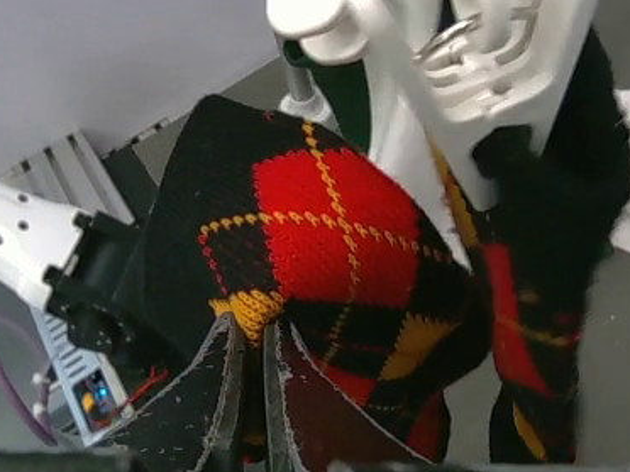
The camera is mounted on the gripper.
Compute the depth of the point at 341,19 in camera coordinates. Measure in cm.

10.2 cm.

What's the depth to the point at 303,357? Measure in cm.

11.4 cm.

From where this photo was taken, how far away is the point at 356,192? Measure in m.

0.148 m.

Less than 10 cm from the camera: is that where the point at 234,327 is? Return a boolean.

False

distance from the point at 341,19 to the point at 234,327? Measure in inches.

2.5 in.

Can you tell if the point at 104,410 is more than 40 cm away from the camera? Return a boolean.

True

